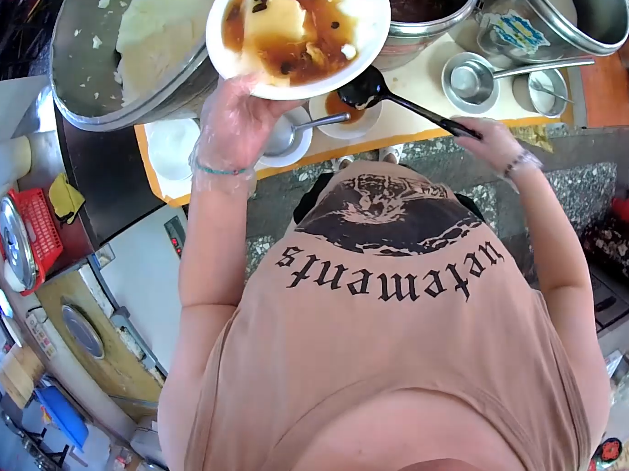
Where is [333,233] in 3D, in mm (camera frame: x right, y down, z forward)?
(17, -2, 248)

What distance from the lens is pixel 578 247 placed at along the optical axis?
260mm

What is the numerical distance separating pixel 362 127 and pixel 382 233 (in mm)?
499

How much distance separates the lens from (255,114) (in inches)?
10.32

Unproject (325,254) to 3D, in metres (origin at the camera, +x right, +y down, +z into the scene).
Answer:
(0.009, 0.016, 0.230)

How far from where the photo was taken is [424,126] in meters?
0.661

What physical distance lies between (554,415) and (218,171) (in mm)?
359

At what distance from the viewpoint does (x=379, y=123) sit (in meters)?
0.644

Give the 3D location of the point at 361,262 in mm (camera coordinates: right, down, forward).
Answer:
(38, 22, 221)

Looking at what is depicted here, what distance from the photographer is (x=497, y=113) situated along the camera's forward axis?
0.646m

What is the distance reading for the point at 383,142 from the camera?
0.695m

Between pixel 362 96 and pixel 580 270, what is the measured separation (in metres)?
0.478

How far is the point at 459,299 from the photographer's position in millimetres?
187

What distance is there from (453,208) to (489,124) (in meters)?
0.205

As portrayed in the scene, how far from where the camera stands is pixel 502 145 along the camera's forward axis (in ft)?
1.065

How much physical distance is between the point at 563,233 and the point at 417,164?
107.6 cm

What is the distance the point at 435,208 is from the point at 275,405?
0.228 meters

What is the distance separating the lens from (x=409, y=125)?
658 mm
